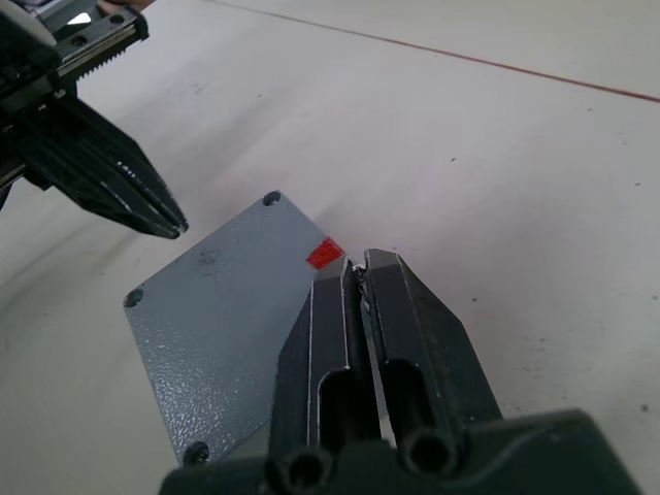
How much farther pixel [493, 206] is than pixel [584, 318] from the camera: 0.037 m.
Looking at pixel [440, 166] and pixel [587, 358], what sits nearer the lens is pixel [587, 358].
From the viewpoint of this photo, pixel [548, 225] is 0.165 m away.
